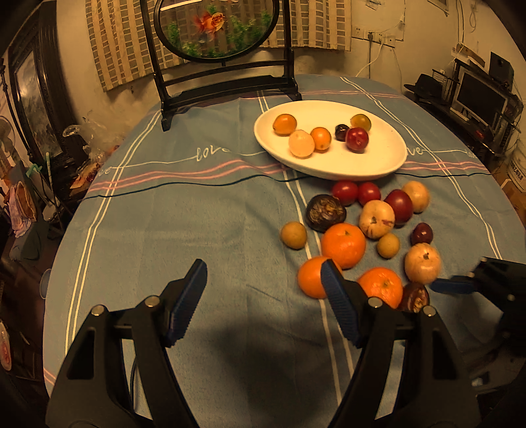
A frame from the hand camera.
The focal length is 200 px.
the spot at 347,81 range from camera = 538 mm
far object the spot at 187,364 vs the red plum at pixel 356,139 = The red plum at pixel 356,139
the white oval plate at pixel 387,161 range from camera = 266 mm
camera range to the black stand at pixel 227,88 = 455 mm
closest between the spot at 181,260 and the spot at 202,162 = The spot at 181,260
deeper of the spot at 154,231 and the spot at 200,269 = The spot at 154,231
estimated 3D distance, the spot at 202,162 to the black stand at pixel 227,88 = 283 mm
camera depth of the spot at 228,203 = 246 mm
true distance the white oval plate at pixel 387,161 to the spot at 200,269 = 301 mm
